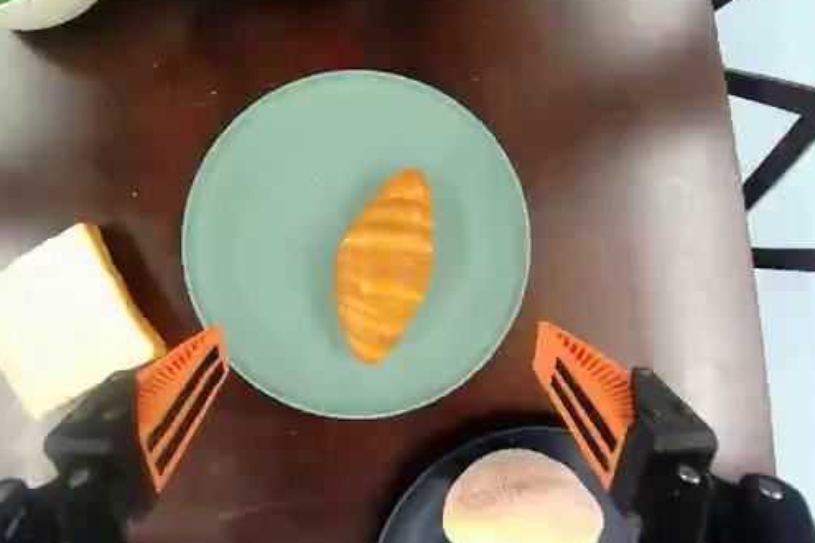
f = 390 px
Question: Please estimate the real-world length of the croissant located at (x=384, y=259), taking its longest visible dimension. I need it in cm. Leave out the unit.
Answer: 12.3

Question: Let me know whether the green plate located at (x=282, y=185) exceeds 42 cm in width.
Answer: No.

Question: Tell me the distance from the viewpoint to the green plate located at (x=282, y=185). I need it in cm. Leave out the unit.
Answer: 29.8

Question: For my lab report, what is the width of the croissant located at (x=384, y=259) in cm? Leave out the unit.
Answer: 6.6

